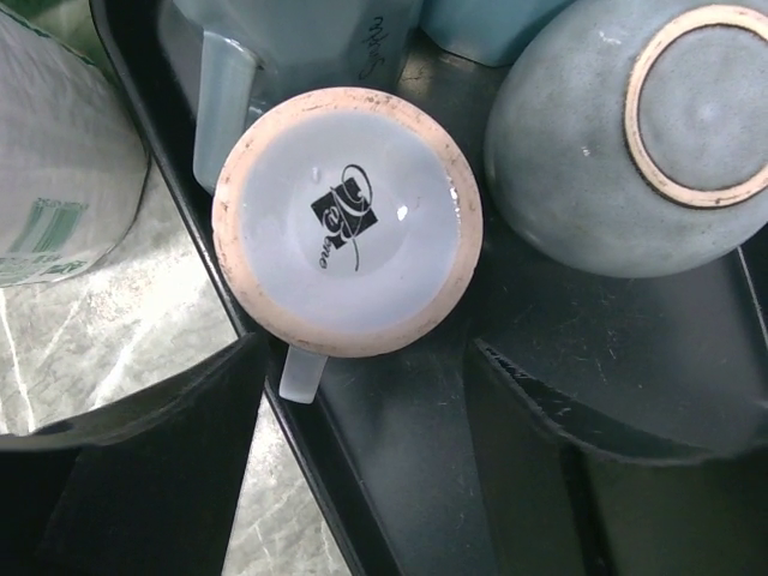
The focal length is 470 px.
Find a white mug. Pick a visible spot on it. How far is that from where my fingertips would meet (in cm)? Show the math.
Where the fingertips would meet: at (363, 347), depth ≈ 14.9 cm
White mug: at (348, 215), depth ≈ 12.2 cm
Forward = object depth - fingertip depth = 12.2 - 14.9 = -2.7 cm
Right of the fingertips ≈ -0.3 cm
Down from the fingertips ≈ -3.7 cm
Straight-line distance = sqrt(forward^2 + right^2 + down^2) = sqrt((-2.7)^2 + (-0.3)^2 + (-3.7)^2) = 4.6 cm
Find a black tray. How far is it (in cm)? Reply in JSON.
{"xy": [657, 363], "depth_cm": 22.6}
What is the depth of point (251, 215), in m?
0.11
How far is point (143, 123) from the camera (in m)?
0.17
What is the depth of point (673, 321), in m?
0.22
